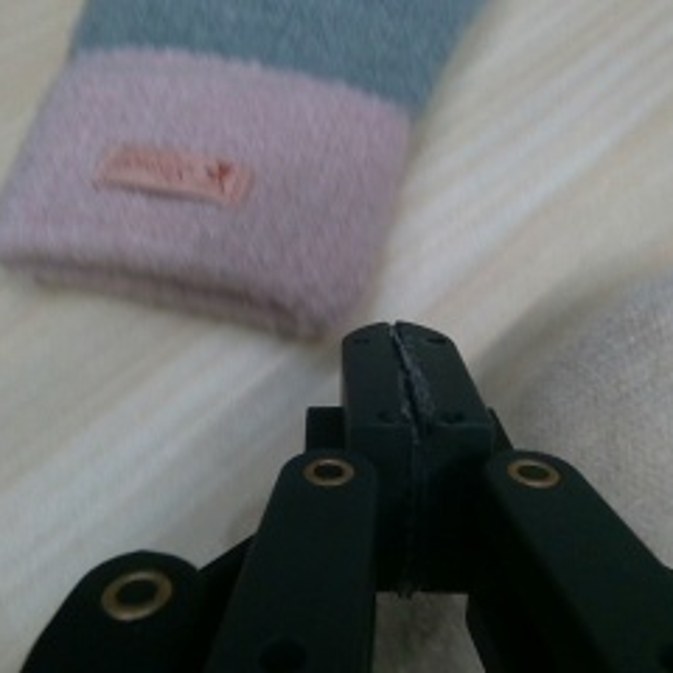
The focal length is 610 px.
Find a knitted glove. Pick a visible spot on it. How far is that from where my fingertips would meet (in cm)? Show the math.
Where the fingertips would meet: pixel (391, 377), depth ≈ 11.4 cm
Knitted glove: pixel (200, 192), depth ≈ 12.1 cm
Ahead = object depth - fingertip depth = 12.1 - 11.4 = 0.7 cm
Right of the fingertips ≈ -3.7 cm
Down from the fingertips ≈ -3.6 cm
Total distance = √(ahead² + right² + down²) = √(0.7² + (-3.7)² + (-3.6)²) = 5.2 cm
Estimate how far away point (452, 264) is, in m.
0.131
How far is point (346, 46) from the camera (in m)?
0.138
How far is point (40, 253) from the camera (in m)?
0.120
